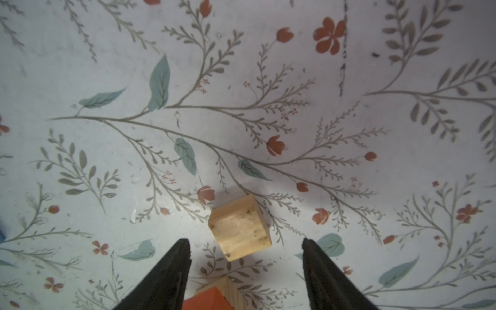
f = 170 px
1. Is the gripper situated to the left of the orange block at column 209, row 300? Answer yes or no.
no
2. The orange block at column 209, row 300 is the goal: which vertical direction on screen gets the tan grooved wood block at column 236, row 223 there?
down
